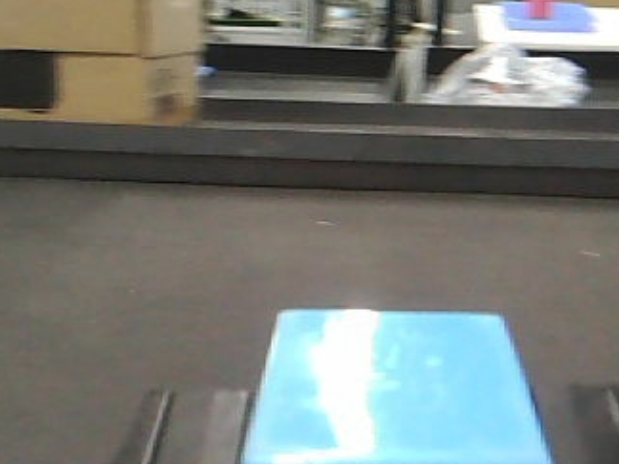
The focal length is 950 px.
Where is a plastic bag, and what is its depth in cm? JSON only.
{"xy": [497, 77], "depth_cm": 181.0}
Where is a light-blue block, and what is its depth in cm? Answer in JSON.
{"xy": [396, 461], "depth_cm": 9.1}
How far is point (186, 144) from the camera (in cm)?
114.6
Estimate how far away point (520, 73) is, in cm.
181.7
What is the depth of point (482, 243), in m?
1.02
